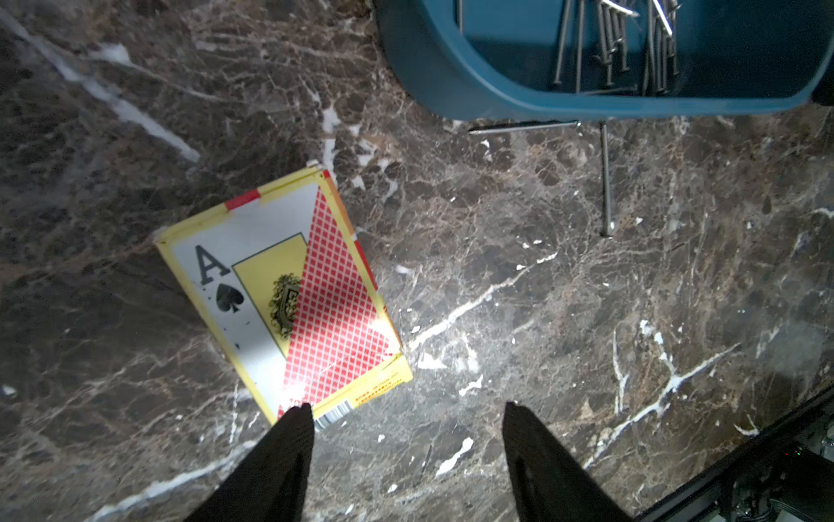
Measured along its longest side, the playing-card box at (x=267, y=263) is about 10.0cm.
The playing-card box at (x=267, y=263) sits 11.8cm from the camera.
